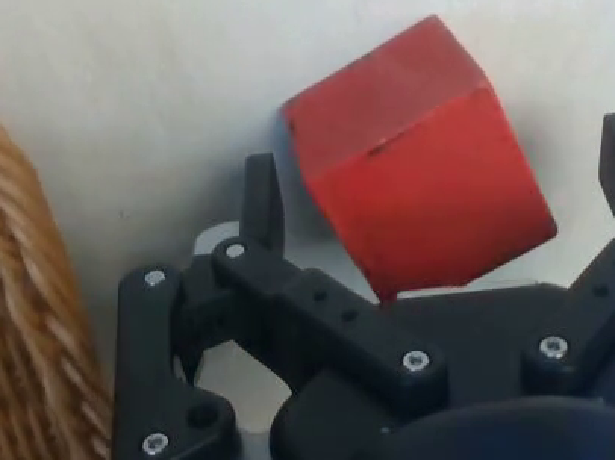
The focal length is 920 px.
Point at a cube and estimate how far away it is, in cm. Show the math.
Location: (423, 161)
Opposite edges: (329, 219), (506, 117)
Span in the image = √((506 - 329)² + (219 - 117)²) = 204 px
Real span ≈ 4.7 cm
Distance = focal length × real span / span in the image = 920 × 4.7 / 204 = 21.2 cm
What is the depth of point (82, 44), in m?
0.234
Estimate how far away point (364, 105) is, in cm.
22.8
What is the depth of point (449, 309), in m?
0.156
